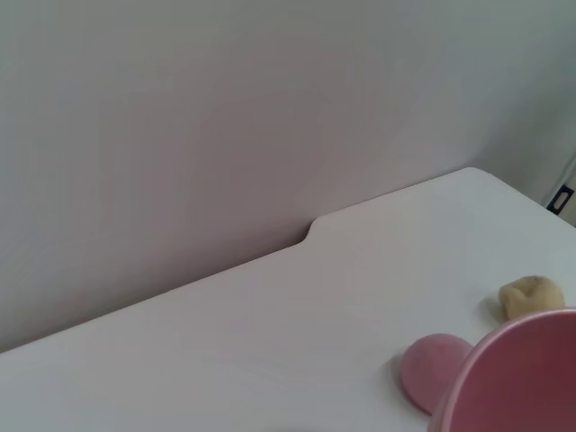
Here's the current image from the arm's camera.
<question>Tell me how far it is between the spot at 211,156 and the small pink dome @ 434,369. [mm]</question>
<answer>roughly 226 millimeters</answer>
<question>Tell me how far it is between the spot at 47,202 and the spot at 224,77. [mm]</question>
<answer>roughly 139 millimeters</answer>
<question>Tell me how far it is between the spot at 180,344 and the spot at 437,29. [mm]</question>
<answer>roughly 373 millimeters</answer>
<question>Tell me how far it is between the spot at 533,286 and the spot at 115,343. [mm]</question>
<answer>roughly 382 millimeters</answer>
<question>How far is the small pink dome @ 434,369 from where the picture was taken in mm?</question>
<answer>roughly 400 millimeters</answer>
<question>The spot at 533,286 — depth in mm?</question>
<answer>roughly 525 millimeters</answer>
